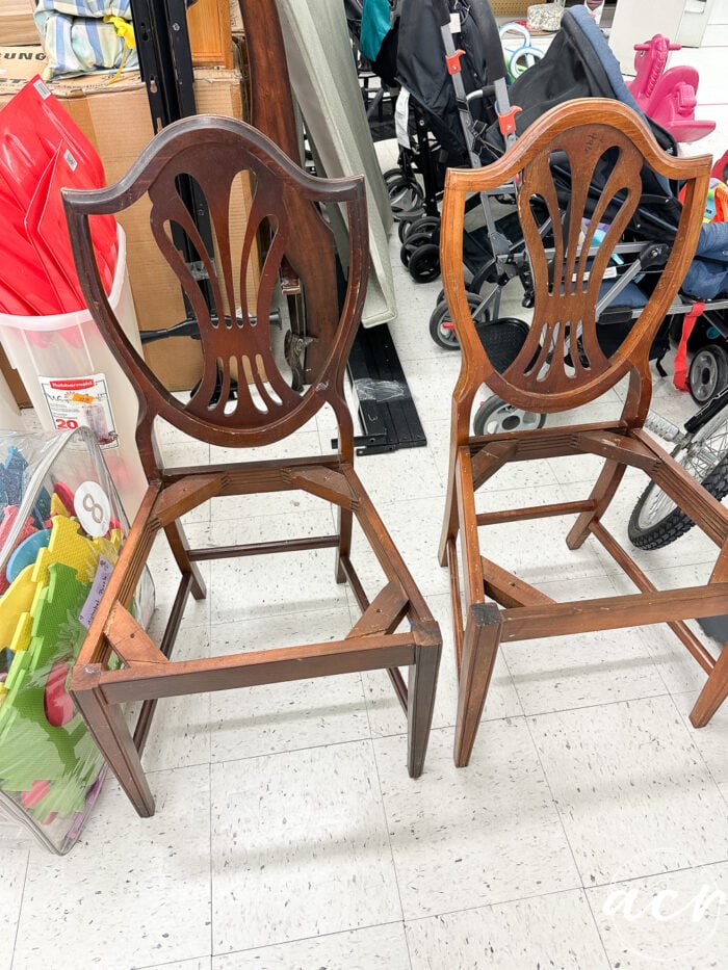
Depth estimate for the white speckled floor tile near (300,847), please. (in m) Answer: 1.41 meters.
How far does the camera sit from the spot at pixel (531,374)? (in m) Answer: 1.43 meters.
the depth at the spot at pixel (214,728)? (in m) Answer: 1.56 meters.
What's the z-distance of the spot at pixel (710,787) from the camera? (in m) Answer: 1.48 meters.
